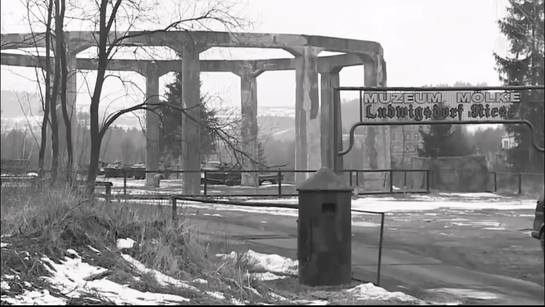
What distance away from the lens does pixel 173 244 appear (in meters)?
10.4

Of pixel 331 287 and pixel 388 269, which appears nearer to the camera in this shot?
pixel 331 287

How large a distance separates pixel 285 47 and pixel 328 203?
28.8 meters

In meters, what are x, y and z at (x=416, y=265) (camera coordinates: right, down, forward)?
(2.27, 1.76, 12.08)

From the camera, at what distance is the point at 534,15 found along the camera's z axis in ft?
129

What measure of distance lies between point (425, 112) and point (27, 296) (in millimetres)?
15457

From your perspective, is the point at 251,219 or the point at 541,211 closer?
the point at 541,211

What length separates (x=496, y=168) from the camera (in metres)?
51.6

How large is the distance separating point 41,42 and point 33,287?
25502 mm

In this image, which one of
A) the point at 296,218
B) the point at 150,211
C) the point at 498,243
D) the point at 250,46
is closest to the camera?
the point at 150,211

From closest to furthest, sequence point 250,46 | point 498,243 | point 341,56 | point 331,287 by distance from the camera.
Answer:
point 331,287 → point 498,243 → point 250,46 → point 341,56

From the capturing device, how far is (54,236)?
9297 mm

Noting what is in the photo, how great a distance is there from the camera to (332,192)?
31.3ft

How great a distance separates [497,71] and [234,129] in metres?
33.7

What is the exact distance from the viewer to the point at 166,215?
1118cm

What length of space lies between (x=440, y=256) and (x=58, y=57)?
13.3 meters

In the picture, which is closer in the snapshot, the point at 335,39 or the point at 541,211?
the point at 541,211

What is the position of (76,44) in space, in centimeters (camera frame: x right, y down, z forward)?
(-979, -544, 3806)

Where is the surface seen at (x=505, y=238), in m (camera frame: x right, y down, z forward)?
(4.82, 1.75, 15.80)

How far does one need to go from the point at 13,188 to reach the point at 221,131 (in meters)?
9.23

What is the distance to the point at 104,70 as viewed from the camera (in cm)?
2061

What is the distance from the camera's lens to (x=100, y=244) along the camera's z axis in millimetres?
9742

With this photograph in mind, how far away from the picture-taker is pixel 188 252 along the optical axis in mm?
10172
